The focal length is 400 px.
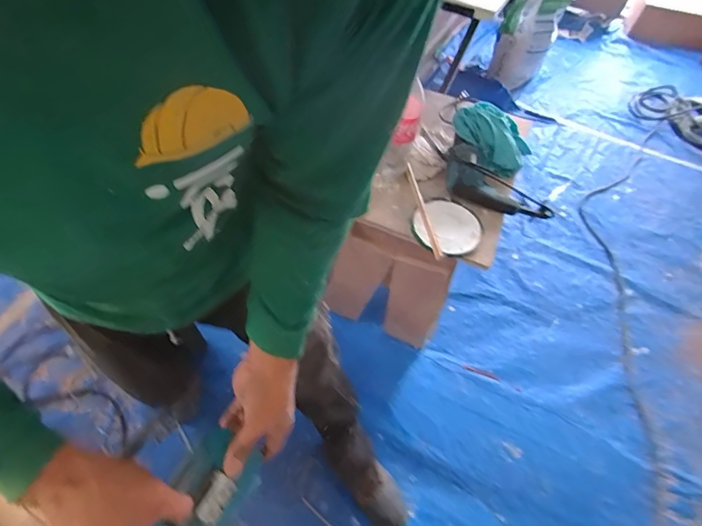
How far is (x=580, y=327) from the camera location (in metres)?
1.523

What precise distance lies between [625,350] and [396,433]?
34.60 inches

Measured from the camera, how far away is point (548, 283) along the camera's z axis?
5.343ft

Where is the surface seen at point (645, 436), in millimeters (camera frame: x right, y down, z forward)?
(910, 538, 1324)

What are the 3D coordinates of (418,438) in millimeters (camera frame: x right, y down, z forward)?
(197, 522, 1222)

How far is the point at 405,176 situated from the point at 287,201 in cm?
74.9

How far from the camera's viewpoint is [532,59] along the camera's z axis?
224.2 centimetres

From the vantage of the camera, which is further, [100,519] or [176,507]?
[176,507]

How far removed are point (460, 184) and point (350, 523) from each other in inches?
37.22

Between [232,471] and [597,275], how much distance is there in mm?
1651

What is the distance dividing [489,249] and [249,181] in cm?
75.0

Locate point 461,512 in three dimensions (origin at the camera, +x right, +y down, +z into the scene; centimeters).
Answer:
(29.9, 68.0, 112.8)

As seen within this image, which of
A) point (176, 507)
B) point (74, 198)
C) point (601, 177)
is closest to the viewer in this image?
point (74, 198)

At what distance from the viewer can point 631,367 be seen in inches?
57.09

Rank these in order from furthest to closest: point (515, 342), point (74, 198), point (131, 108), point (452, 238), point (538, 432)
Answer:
point (515, 342)
point (538, 432)
point (452, 238)
point (74, 198)
point (131, 108)

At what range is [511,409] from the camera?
1.298 metres

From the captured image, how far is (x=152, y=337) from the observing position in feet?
2.201

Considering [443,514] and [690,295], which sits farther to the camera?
[690,295]

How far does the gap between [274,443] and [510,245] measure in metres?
1.432

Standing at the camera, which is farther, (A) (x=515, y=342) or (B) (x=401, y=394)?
(A) (x=515, y=342)

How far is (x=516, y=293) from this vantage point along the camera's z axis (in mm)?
1561

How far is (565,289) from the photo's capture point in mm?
1610

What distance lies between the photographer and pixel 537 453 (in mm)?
1225
